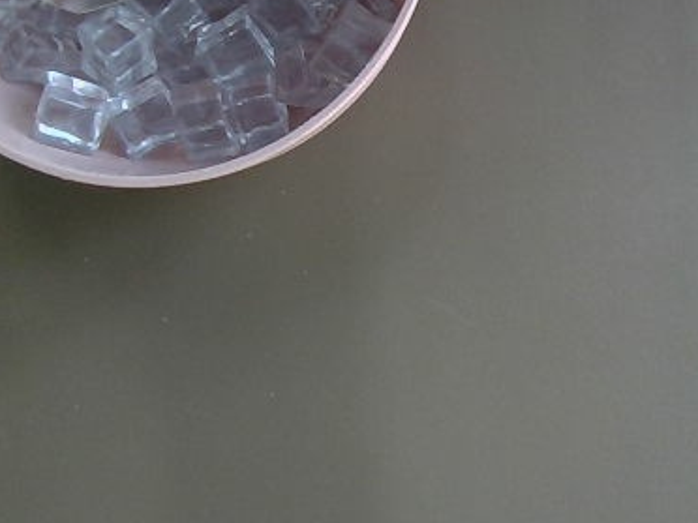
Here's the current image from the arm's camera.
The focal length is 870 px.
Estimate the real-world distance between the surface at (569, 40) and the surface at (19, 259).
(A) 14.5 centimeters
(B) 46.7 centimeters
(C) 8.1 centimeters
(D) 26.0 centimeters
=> (D) 26.0 centimeters
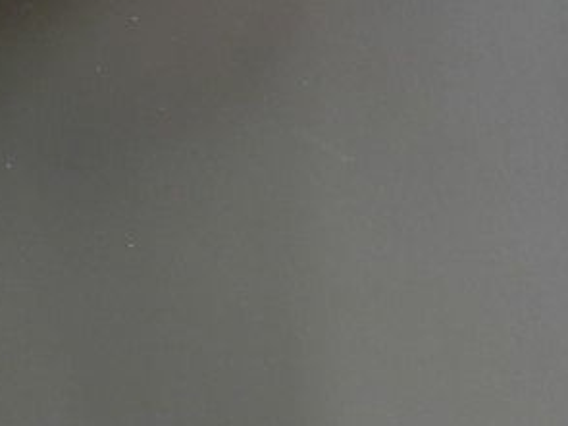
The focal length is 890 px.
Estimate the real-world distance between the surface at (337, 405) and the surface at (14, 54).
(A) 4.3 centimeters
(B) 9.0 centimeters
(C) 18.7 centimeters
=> (C) 18.7 centimeters
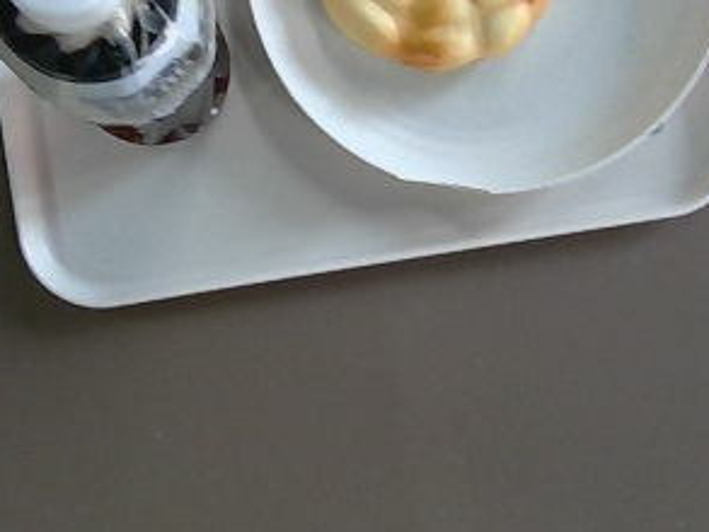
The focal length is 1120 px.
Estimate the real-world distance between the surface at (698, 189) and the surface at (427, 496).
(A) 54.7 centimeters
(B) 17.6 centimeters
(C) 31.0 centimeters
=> (B) 17.6 centimeters
